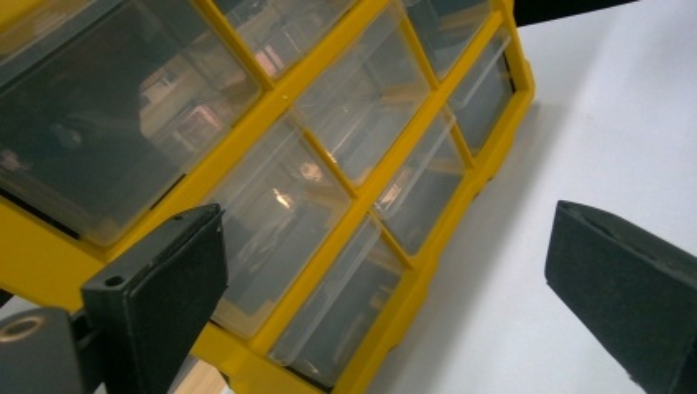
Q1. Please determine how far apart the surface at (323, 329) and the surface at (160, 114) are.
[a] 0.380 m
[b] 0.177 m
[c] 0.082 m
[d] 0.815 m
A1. [b]

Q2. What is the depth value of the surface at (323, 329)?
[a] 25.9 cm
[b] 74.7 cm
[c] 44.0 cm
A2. [a]

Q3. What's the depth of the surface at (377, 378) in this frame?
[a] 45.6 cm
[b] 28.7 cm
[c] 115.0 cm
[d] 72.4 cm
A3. [b]

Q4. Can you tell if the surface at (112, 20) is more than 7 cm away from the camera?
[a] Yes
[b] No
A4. [a]

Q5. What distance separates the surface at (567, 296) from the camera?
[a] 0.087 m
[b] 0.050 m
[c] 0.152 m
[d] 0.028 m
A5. [a]

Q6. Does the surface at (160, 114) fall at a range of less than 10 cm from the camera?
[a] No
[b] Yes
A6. [a]

